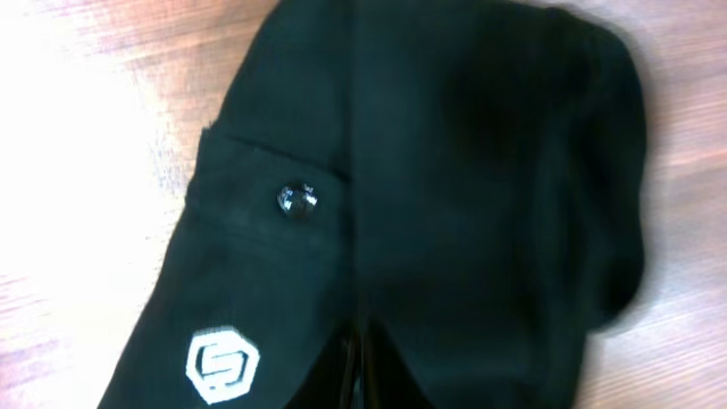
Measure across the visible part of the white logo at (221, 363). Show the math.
Actual size: about 3.3 cm
Opposite edges: (187, 371), (259, 355)
Apparent size = sqrt((259 - 187)^2 + (371 - 355)^2) = 74 px
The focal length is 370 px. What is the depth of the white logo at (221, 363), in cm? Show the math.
Depth = focal length * actual size / apparent size = 370 * 3.3 / 74 = 16.5 cm
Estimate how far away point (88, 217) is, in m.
0.146
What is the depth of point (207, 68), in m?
0.141
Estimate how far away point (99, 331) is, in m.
0.159
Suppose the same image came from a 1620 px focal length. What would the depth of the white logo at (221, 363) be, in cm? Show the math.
Depth = focal length * actual size / apparent size = 1620 * 3.3 / 74 = 72.2 cm
